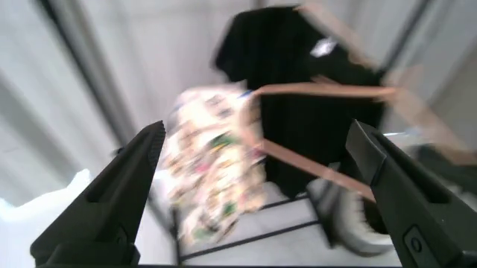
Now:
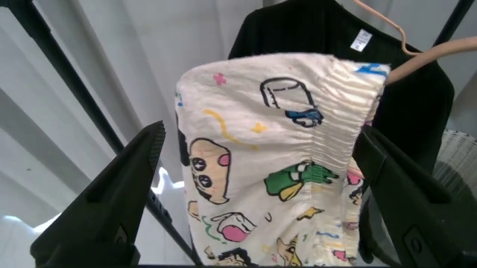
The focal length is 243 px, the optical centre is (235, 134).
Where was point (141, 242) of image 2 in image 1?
hidden
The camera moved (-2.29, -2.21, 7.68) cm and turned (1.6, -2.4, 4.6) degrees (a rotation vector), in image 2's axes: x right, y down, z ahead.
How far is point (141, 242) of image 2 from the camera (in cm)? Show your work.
Match in image 1: hidden, so can't triangulate
Depth ≈ 111.8 cm
